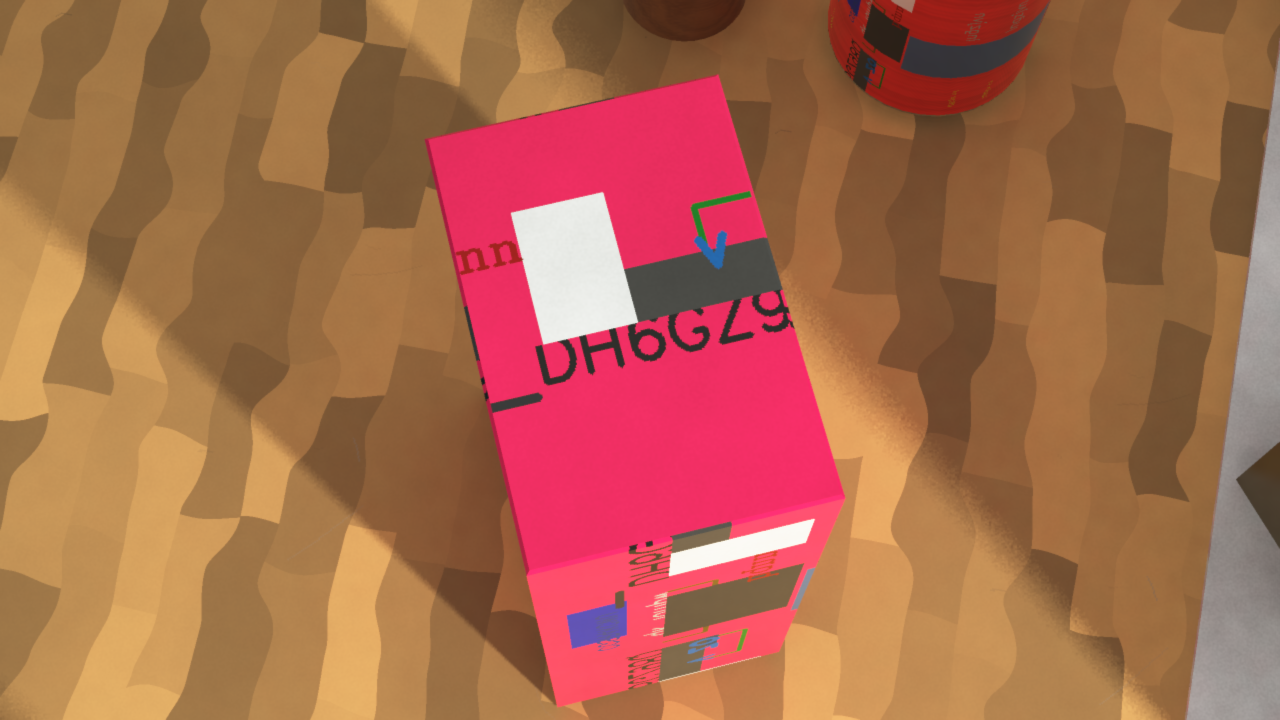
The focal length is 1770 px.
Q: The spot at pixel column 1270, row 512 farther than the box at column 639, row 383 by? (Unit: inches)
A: 6.1
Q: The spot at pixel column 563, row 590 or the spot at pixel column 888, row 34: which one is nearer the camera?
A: spot at pixel column 563, row 590
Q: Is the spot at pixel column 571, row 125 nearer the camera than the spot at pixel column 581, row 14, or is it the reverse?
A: spot at pixel column 571, row 125
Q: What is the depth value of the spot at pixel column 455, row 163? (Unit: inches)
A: 14.9
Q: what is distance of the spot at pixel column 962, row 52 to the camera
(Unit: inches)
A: 20.8
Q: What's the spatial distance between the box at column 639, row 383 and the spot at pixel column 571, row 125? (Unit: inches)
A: 2.4
